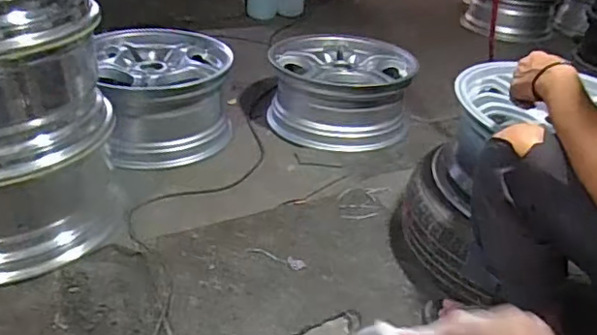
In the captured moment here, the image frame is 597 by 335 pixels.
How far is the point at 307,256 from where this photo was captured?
1.158 meters

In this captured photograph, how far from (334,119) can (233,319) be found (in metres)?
0.775

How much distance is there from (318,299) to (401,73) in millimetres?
836

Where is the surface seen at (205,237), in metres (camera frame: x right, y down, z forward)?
(-0.206, 0.156, 1.215)

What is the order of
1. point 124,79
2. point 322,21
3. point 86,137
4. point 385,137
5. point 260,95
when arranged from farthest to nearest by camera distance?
point 322,21, point 260,95, point 385,137, point 124,79, point 86,137

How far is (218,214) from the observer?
1.297m

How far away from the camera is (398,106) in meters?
1.589

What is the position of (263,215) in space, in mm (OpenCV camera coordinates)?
(-83, 113, 1291)

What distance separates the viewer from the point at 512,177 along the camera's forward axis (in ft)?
2.397

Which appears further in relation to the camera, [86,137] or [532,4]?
[532,4]

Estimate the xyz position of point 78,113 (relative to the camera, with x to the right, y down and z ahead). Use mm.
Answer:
(-445, -108, 1103)

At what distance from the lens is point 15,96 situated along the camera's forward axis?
99.8 centimetres

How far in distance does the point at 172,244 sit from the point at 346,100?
0.689 m

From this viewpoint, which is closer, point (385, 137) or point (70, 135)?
point (70, 135)

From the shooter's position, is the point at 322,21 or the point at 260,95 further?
the point at 322,21

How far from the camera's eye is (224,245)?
1186 millimetres

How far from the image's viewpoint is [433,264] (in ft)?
3.514

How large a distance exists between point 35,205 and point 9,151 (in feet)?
0.432

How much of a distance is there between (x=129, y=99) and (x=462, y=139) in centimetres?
81.1

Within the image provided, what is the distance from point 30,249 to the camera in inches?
43.57

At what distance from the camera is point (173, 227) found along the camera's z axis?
124.1 centimetres

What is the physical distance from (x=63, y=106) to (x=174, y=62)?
0.500 m

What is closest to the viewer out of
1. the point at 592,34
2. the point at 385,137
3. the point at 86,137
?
the point at 86,137
